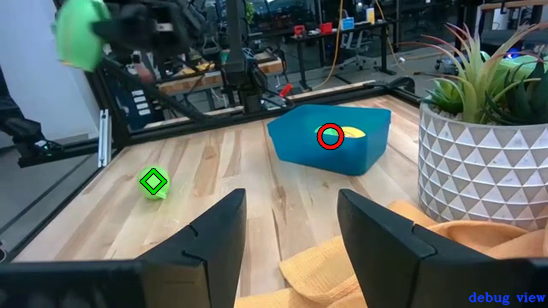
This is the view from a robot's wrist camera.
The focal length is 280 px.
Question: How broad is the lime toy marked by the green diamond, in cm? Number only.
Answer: 4.9

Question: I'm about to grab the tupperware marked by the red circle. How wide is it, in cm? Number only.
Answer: 19.7

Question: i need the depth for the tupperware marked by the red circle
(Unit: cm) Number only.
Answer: 40.9

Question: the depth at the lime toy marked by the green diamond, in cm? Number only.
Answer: 45.7

